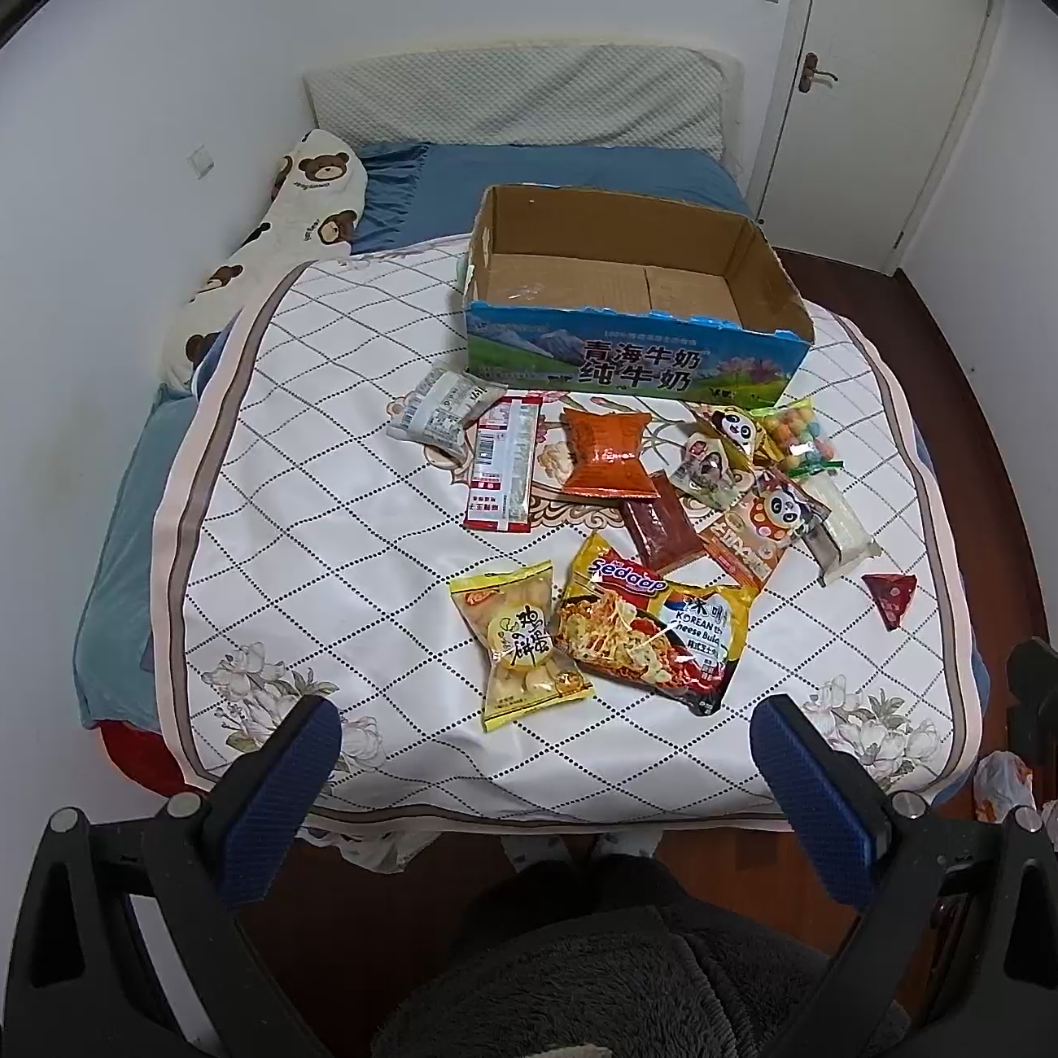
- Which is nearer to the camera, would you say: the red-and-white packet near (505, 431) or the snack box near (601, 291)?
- The red-and-white packet is in front.
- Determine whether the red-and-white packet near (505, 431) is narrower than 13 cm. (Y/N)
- Y
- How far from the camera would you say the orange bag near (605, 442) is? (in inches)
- Roughly 17.2 in from the viewpoint.
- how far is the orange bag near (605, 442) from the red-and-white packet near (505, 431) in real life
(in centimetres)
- I'd say 9.9 cm.
